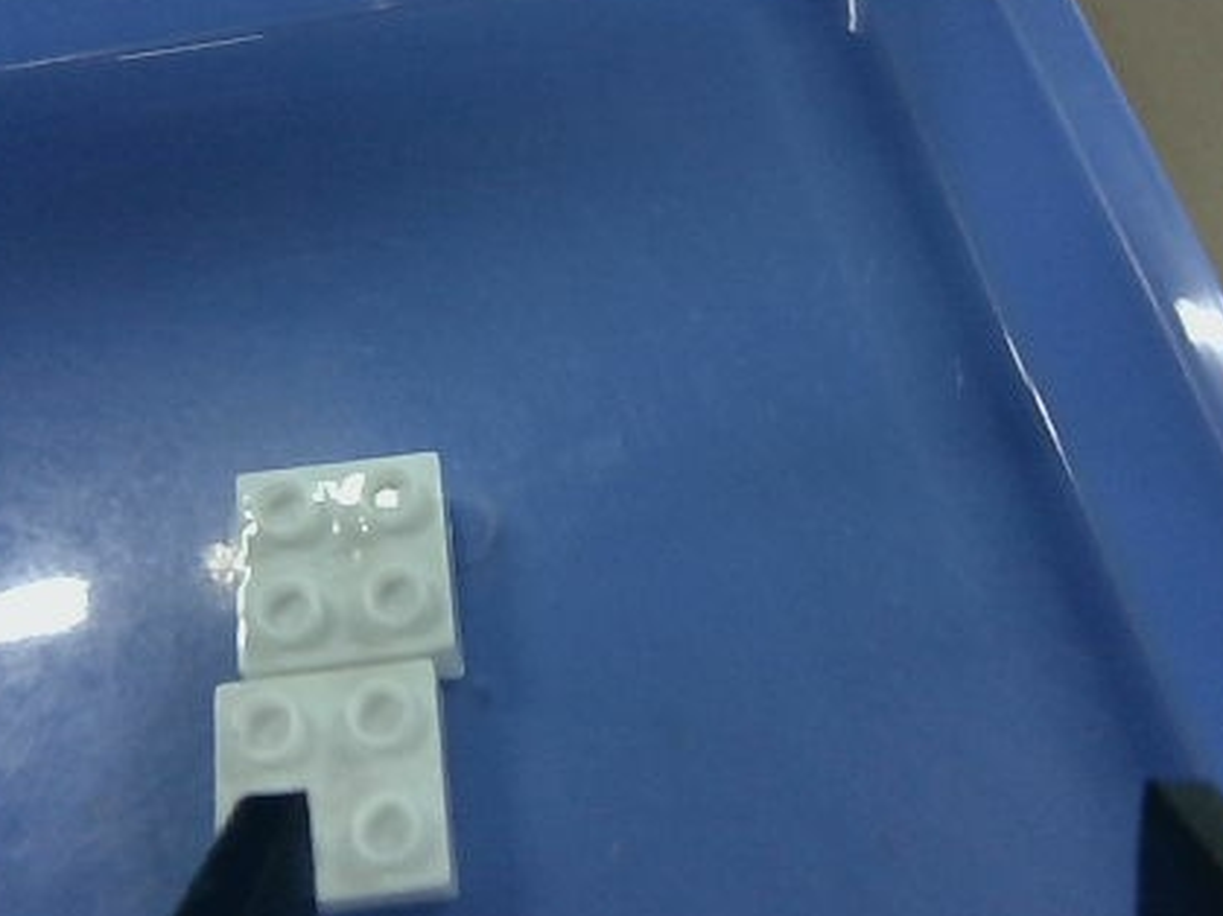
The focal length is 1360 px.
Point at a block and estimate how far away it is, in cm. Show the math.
Position in the image: (351, 739)
Opposite edges: (320, 671), (341, 910)
Span in the image = sqrt((341 - 320)^2 + (910 - 671)^2) = 240 px
Actual span ≈ 3.3 cm
Distance from the camera = focal length * actual span / span in the image = 1360 * 3.3 / 240 = 18.7 cm
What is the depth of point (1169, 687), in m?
0.22
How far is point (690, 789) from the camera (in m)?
0.21
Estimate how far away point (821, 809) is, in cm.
21.3
